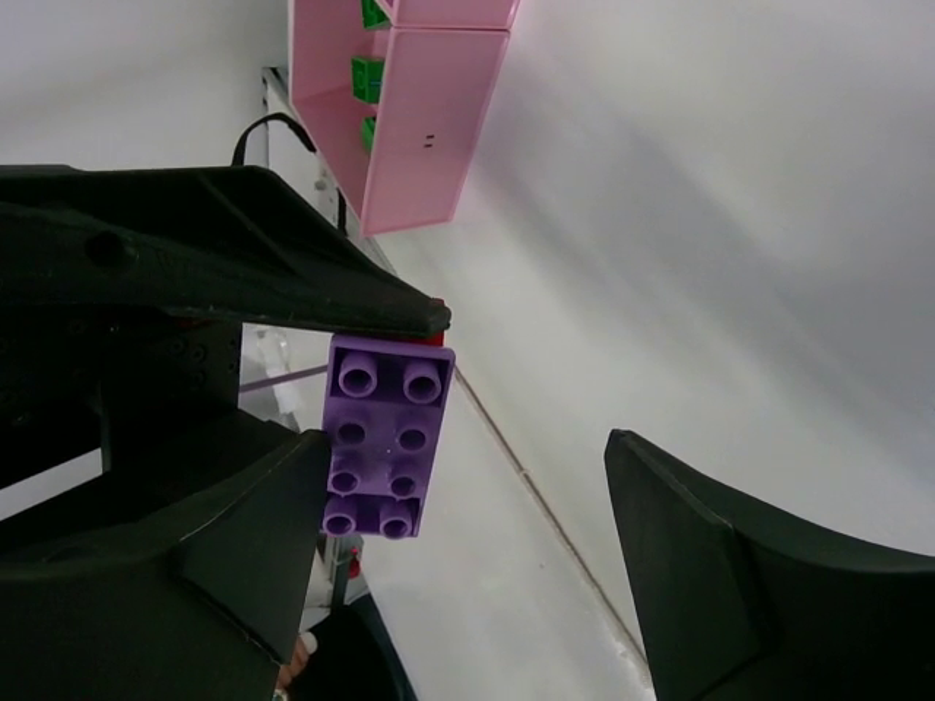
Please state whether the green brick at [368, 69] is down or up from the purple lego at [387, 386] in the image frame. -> up
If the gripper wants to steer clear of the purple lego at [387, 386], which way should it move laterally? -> right
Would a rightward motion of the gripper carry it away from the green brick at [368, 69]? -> yep
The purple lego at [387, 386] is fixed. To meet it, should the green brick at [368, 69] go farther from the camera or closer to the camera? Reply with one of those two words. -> closer
